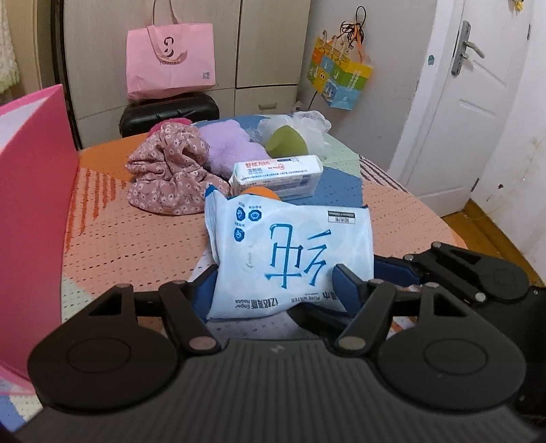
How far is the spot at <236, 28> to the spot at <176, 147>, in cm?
94.6 cm.

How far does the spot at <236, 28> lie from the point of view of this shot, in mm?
836 mm.

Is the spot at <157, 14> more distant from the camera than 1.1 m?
Nope.

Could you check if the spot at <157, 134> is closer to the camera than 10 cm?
Nope.

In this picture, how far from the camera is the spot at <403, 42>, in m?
0.608 m.

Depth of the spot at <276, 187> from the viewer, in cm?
21.9 cm.

